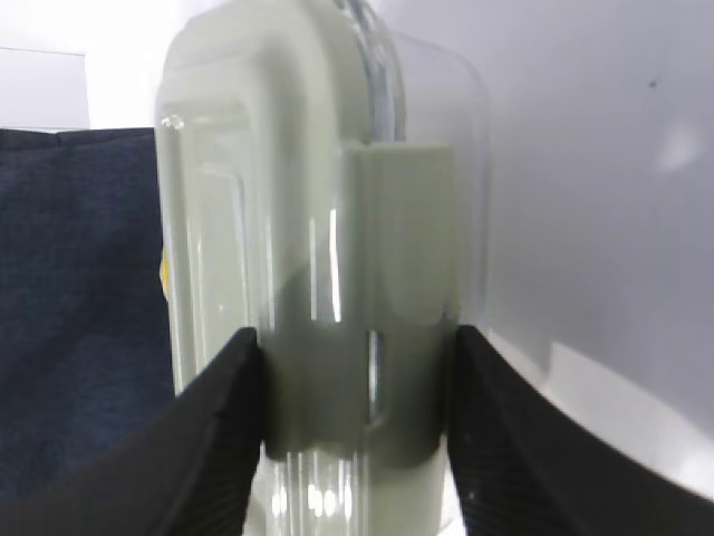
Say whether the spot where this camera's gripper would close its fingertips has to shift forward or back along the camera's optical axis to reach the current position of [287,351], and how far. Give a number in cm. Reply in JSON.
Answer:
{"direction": "back", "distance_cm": 2.4}

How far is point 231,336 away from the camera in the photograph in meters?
0.121

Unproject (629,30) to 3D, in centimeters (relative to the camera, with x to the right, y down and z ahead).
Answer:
(4.9, -3.9, 10.0)

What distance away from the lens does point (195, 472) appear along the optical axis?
0.068m

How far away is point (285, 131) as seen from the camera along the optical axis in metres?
0.092

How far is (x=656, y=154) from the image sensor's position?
9.8 cm

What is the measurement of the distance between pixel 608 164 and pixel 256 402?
80 millimetres

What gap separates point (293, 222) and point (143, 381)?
10.58 inches

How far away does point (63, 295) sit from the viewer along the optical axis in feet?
0.963

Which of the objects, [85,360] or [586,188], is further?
[85,360]

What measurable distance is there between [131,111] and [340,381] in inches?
19.87

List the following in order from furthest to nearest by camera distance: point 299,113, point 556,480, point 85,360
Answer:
point 85,360
point 299,113
point 556,480

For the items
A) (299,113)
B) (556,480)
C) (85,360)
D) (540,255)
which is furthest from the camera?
(85,360)

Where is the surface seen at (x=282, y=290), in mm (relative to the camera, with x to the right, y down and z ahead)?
(-13, 8, 95)

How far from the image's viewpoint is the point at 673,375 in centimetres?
10.0

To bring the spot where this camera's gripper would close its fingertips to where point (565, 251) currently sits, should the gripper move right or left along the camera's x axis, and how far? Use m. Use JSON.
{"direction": "right", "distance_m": 0.045}

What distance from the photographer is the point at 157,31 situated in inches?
15.99

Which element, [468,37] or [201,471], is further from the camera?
[468,37]

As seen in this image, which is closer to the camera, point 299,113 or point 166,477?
point 166,477

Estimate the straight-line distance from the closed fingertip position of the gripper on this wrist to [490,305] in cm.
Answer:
3.9

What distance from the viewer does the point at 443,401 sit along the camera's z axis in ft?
0.354

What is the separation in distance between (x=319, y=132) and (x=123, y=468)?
56mm

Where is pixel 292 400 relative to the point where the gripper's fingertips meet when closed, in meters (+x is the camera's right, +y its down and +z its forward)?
(-0.011, 0.002, -0.023)

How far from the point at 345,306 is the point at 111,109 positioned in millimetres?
626

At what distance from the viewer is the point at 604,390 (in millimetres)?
112

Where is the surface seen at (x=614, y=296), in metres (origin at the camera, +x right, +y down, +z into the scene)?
(0.050, 0.010, 0.108)
